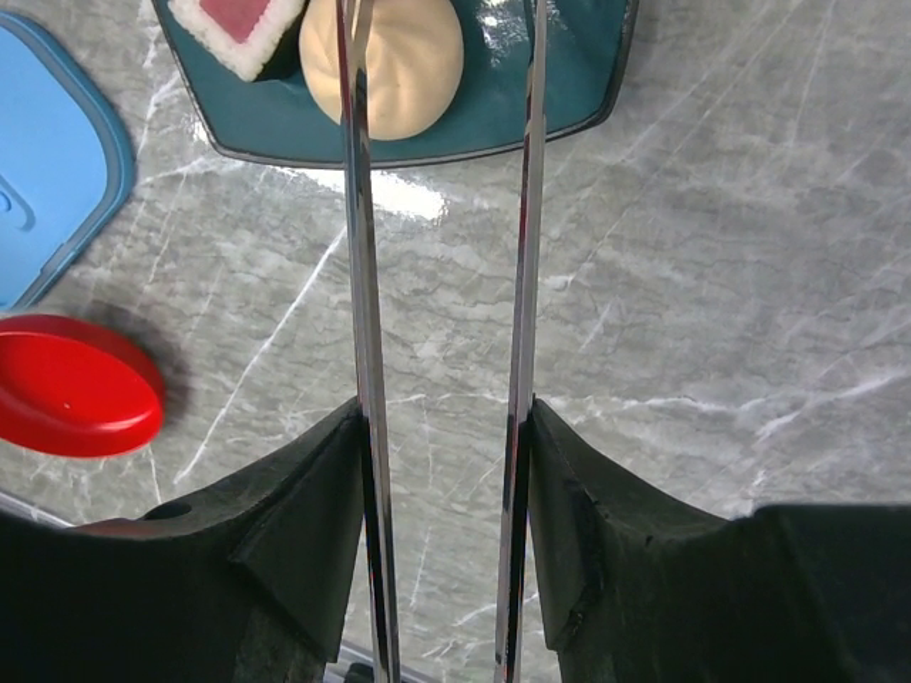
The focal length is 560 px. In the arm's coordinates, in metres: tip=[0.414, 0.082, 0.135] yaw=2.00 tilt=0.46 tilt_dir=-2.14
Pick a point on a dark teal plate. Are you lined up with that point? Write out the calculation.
Dark teal plate: at (266, 121)
Going straight down, the gripper lands at: (526, 258)
Offset right in the picture ≈ -0.108 m
Offset up in the picture ≈ 0.058 m
Picture right, in the arm's axes = (cos(yaw), sin(yaw)) = (cos(2.00), sin(2.00)) = (-0.416, 0.909)
Picture up, in the arm's axes = (-sin(yaw), cos(yaw)) = (-0.909, -0.416)
Move = offset right * picture right + offset up * picture up = -0.108 * (-0.416, 0.909) + 0.058 * (-0.909, -0.416) = (-0.008, -0.122) m
Target = tip + move = (0.414, 0.082) + (-0.008, -0.122) = (0.406, -0.040) m
Length of the move = sqrt((-0.008)^2 + (-0.122)^2) = 0.122 m
Lined up (within 0.02 m)? 0.122 >= 0.02, so no
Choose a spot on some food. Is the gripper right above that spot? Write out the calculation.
Food: at (416, 50)
Going straight down, the gripper lands at: (526, 258)
Offset right in the picture ≈ -0.033 m
Offset up in the picture ≈ 0.084 m
Picture right, in the arm's axes = (cos(yaw), sin(yaw)) = (cos(2.00), sin(2.00)) = (-0.416, 0.909)
Picture up, in the arm's axes = (-sin(yaw), cos(yaw)) = (-0.909, -0.416)
Move = offset right * picture right + offset up * picture up = -0.033 * (-0.416, 0.909) + 0.084 * (-0.909, -0.416) = (-0.063, -0.065) m
Target = tip + move = (0.414, 0.082) + (-0.063, -0.065) = (0.351, 0.017) m
Length of the move = sqrt((-0.063)^2 + (-0.065)^2) = 0.091 m
Lined up (within 0.02 m)? 0.091 >= 0.02, so no
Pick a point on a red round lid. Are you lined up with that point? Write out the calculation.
Red round lid: at (80, 392)
Going straight down, the gripper lands at: (526, 258)
Offset right in the picture ≈ -0.280 m
Offset up in the picture ≈ -0.109 m
Picture right, in the arm's axes = (cos(yaw), sin(yaw)) = (cos(2.00), sin(2.00)) = (-0.416, 0.909)
Picture up, in the arm's axes = (-sin(yaw), cos(yaw)) = (-0.909, -0.416)
Move = offset right * picture right + offset up * picture up = -0.280 * (-0.416, 0.909) + (-0.109) * (-0.909, -0.416) = (0.216, -0.209) m
Target = tip + move = (0.414, 0.082) + (0.216, -0.209) = (0.630, -0.127) m
Length of the move = sqrt(0.216^2 + (-0.209)^2) = 0.301 m
Lined up (within 0.02 m)? 0.301 >= 0.02, so no
